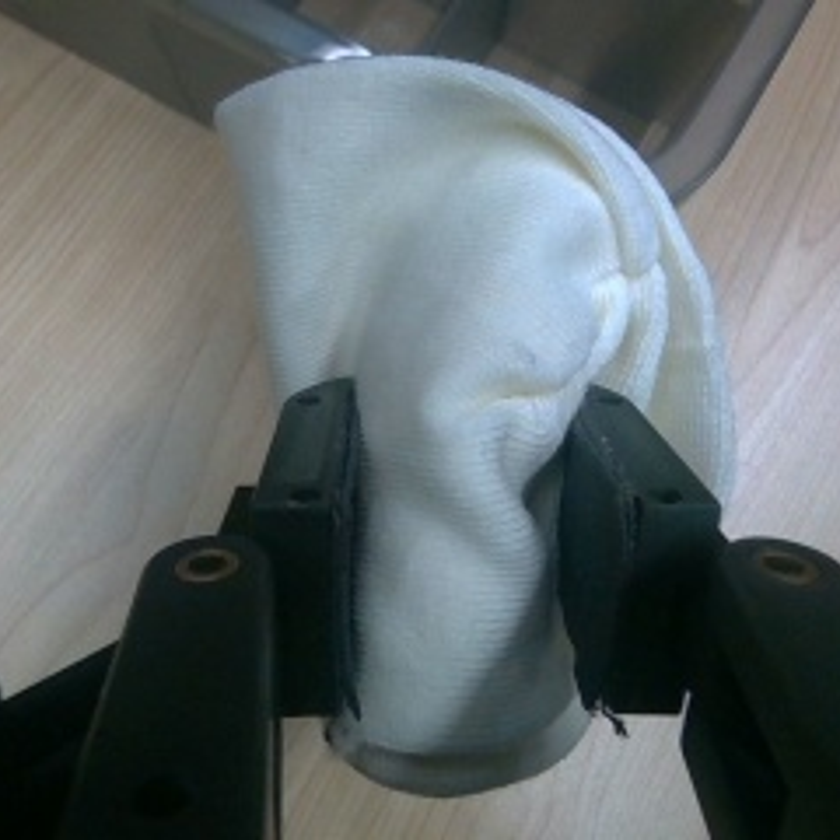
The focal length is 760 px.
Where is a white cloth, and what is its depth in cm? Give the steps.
Position in the image: (481, 274)
Edges: (437, 60), (565, 752)
Size in pixels = sqrt((565 - 437)**2 + (752 - 60)**2) = 704 px
Physical size ~ 9.0 cm
Distance from the camera = focal length * physical size / size in pixels = 760 * 9.0 / 704 = 9.7 cm
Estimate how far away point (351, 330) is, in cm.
10.5
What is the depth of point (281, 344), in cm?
10.8
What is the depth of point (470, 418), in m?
0.087
